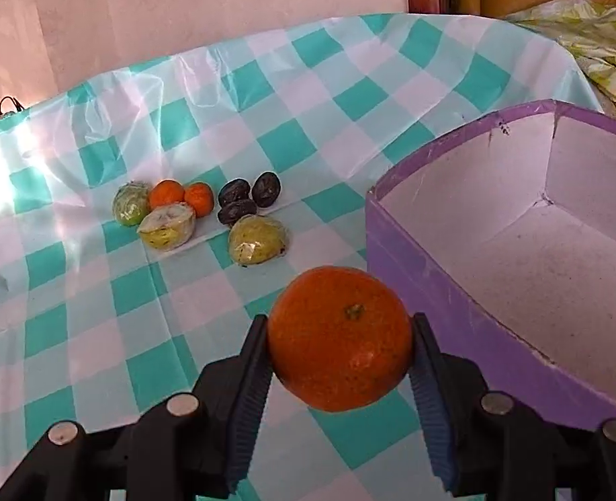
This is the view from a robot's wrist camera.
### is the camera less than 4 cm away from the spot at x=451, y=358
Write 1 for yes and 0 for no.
0

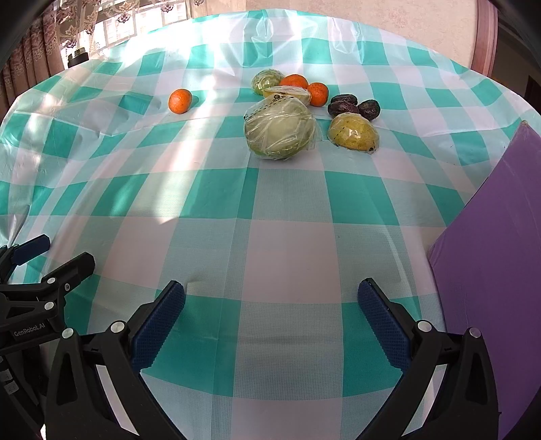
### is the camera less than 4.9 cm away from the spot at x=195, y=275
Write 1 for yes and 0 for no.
0

